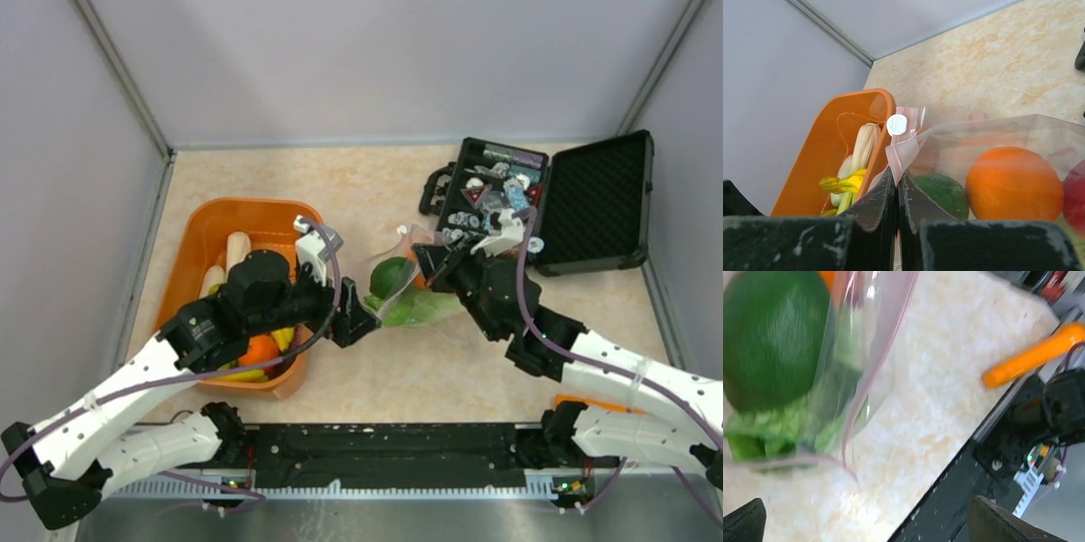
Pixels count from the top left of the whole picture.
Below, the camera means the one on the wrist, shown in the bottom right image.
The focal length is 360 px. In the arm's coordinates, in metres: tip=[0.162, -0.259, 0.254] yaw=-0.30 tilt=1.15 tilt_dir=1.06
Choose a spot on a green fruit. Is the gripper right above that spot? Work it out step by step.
Green fruit: at (768, 333)
Going straight down, the gripper lands at: (769, 528)
Offset right in the picture: about -0.042 m
Offset up in the picture: about 0.082 m
Picture right, in the arm's axes = (cos(yaw), sin(yaw)) = (cos(-0.30), sin(-0.30)) = (0.955, -0.296)
Picture up, in the arm's axes = (-sin(yaw), cos(yaw)) = (0.296, 0.955)
Move = offset right * picture right + offset up * picture up = -0.042 * (0.955, -0.296) + 0.082 * (0.296, 0.955) = (-0.016, 0.091) m
Target = tip + move = (0.162, -0.259) + (-0.016, 0.091) = (0.146, -0.168) m
Length of the move = sqrt((-0.016)^2 + 0.091^2) = 0.092 m
Lined up (within 0.02 m)? 0.092 >= 0.02, so no
